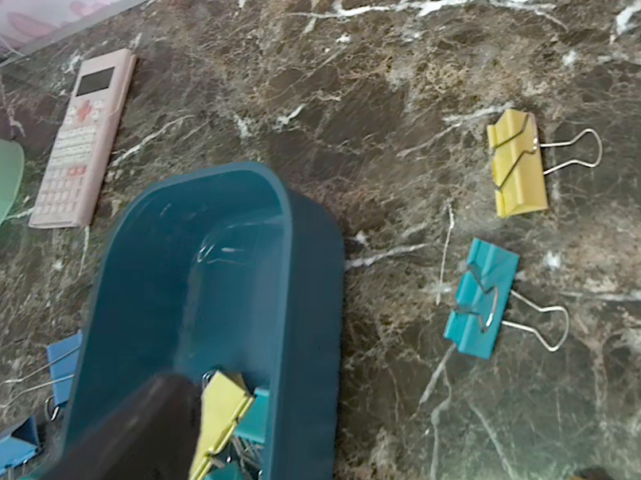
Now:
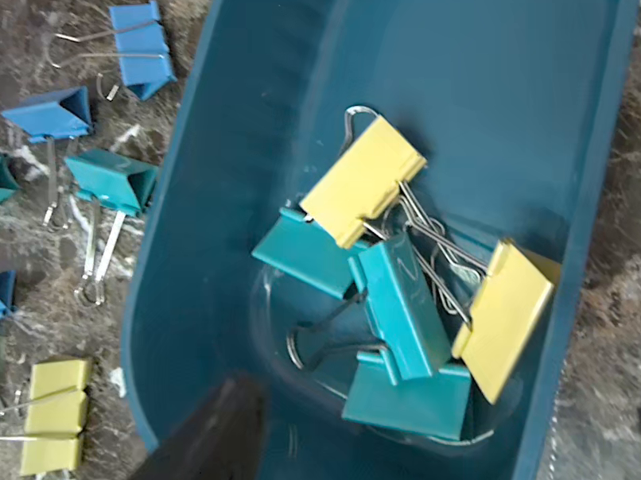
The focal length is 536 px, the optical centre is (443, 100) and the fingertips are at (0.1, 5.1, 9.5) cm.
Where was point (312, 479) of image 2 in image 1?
out of view
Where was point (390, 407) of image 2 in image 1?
out of view
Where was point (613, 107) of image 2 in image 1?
[317, 333]
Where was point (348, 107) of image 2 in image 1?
[202, 374]
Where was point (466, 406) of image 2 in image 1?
out of view
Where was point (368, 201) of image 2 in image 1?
[212, 440]
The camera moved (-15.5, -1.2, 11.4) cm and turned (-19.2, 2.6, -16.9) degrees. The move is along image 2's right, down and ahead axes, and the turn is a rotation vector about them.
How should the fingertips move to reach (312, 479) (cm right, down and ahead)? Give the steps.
In image 1: out of view, so can't triangulate
Estimated depth ≈ 20.4 cm
Right of the camera ≈ -5.0 cm
Down from the camera ≈ 13.5 cm
From the fingertips = (right, down, depth) − fingertips = (-5.0, 13.5, 20.4) − (0.1, 5.1, 9.5) = (-5.1, 8.4, 10.9) cm
Between the fingers? no
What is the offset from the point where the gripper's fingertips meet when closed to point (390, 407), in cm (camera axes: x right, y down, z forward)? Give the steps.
In image 1: out of view, so can't triangulate
Estimated depth ≈ 21.5 cm
Right of the camera ≈ -2.2 cm
Down from the camera ≈ 11.5 cm
From the fingertips = (right, down, depth) − fingertips = (-2.2, 11.5, 21.5) − (0.1, 5.1, 9.5) = (-2.3, 6.4, 12.0) cm
Between the fingers? no
